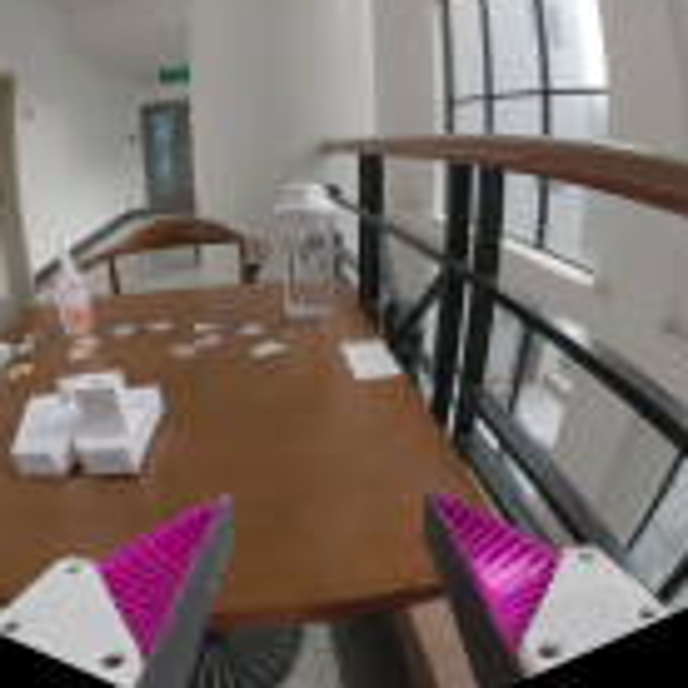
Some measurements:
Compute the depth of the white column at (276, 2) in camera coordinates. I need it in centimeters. I'd estimate 132.9 cm.
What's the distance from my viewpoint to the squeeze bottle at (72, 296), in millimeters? I'd estimate 599 mm.
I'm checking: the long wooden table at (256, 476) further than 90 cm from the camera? no
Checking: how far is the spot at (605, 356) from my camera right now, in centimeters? Depth: 39.2 cm.
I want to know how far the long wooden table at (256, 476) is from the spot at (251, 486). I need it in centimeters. Best guess: 1.3 cm.
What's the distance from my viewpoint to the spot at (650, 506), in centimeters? Somewhere near 250.1 cm.
